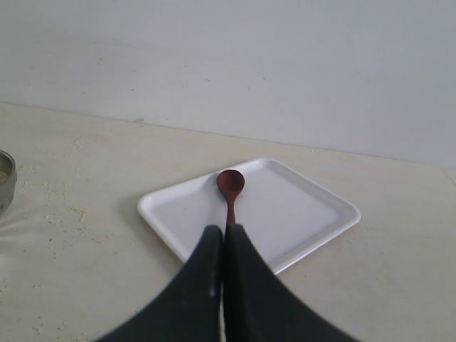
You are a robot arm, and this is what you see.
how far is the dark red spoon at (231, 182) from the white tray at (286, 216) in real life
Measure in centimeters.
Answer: 9.5 centimetres
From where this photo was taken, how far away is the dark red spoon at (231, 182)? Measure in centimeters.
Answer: 52.1 centimetres
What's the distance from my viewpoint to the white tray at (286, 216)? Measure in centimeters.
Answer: 48.4 centimetres
